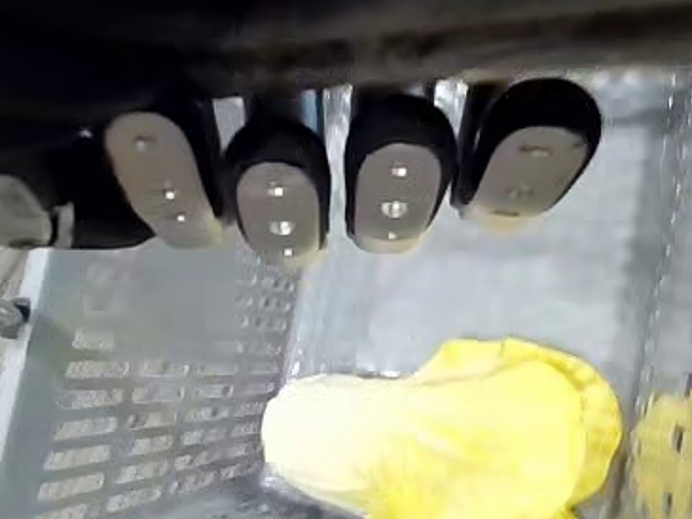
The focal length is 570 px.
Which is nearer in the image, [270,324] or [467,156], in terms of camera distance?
[467,156]

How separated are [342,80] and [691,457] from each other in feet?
0.47

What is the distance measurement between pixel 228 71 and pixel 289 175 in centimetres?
2.4

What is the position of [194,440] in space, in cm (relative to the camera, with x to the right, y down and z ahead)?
(-8.7, 10.4, 31.7)

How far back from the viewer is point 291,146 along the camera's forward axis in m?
0.09

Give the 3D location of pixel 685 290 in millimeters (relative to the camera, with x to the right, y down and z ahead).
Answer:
(135, 13, 246)

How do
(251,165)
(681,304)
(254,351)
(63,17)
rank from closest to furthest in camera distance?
(63,17) → (251,165) → (681,304) → (254,351)

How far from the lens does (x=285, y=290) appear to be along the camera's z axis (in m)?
0.37

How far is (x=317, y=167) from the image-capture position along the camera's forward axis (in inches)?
3.49

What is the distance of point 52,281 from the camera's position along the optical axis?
231mm

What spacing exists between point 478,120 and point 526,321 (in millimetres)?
262

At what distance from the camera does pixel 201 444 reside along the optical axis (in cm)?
32.3

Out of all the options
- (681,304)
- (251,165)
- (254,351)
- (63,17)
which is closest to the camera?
(63,17)

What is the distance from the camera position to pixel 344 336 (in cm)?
36.1

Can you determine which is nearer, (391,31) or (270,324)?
(391,31)

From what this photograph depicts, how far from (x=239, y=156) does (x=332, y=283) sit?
0.959 ft

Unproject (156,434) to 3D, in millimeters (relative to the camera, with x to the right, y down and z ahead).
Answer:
(-101, 94, 294)

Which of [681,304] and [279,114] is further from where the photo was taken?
[681,304]

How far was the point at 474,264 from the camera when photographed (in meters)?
0.38

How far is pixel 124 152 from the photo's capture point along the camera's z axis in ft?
0.26

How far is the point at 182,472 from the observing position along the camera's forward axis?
311 mm

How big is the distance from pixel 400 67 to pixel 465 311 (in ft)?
1.06

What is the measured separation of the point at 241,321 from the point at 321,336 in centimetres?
5.6
